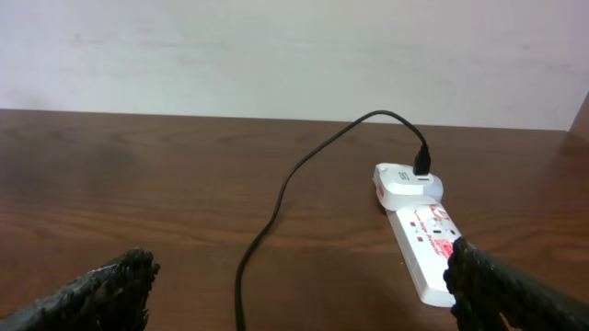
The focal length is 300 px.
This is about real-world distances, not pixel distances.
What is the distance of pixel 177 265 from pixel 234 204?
106mm

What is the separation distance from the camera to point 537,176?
458 mm

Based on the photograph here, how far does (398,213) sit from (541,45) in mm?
480

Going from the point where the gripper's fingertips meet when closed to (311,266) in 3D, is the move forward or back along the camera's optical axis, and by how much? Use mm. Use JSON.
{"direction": "forward", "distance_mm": 205}

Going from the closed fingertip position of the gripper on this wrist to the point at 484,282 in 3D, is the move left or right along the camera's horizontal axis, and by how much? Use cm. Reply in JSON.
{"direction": "right", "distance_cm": 4.9}

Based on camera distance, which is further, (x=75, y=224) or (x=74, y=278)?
(x=75, y=224)

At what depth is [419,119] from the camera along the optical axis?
0.618 m

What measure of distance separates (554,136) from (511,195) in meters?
0.300

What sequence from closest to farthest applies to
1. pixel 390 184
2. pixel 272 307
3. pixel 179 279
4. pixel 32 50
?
1. pixel 272 307
2. pixel 179 279
3. pixel 390 184
4. pixel 32 50

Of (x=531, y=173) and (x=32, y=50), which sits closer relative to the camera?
(x=531, y=173)

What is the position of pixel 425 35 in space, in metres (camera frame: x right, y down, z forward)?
(0.242, -0.233, 0.536)

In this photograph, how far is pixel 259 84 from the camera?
58.7 centimetres

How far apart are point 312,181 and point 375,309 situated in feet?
0.662

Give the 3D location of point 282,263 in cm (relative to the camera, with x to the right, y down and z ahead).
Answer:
(-0.9, 10.0, 30.1)

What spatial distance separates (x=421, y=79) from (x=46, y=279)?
630mm

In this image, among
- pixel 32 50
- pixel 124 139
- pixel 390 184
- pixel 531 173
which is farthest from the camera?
pixel 32 50

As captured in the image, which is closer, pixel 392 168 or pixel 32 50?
pixel 392 168

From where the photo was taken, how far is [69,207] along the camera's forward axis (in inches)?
14.39

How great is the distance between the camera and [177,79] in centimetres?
58.4

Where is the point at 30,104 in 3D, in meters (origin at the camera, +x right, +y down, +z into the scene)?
(-0.543, -0.125, 0.615)

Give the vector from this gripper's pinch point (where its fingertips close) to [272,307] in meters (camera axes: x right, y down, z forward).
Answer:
(-0.016, 0.090, 0.165)

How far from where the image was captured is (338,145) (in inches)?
20.75

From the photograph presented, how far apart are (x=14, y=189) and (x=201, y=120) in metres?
0.305

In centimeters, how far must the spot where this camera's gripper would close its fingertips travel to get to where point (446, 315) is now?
23.0

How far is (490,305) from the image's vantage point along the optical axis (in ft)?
0.244

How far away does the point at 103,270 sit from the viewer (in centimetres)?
7.6

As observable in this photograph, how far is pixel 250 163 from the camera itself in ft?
1.529
